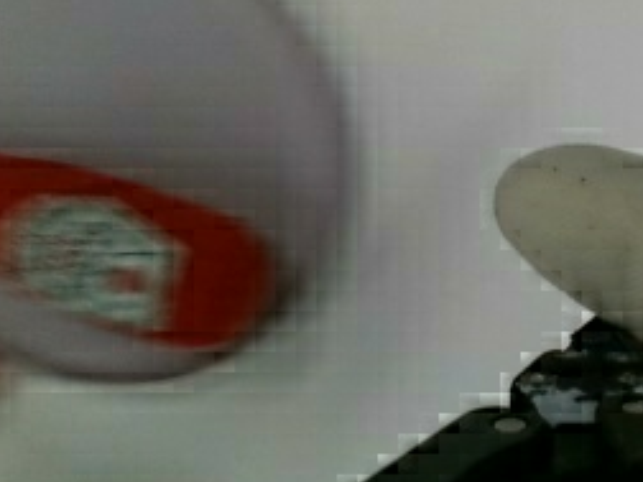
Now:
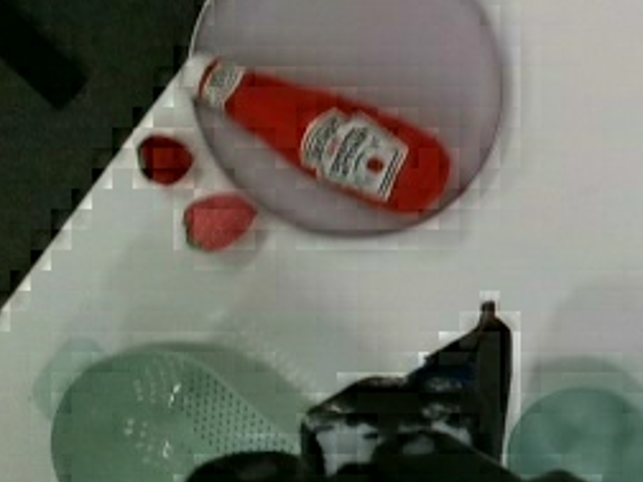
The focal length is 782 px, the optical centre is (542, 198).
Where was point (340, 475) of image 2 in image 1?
on the gripper
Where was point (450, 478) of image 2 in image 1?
on the gripper
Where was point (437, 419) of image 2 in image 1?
on the gripper
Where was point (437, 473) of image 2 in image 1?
on the gripper
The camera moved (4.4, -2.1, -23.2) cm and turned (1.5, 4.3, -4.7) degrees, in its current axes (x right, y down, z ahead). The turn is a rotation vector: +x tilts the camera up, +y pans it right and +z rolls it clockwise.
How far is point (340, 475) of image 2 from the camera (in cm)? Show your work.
Same point in image 1: it moves with the camera, so can't triangulate
Depth by eye ≈ 10.0 cm
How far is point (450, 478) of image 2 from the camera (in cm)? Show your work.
Same point in image 1: it moves with the camera, so can't triangulate
Depth by eye ≈ 9.4 cm
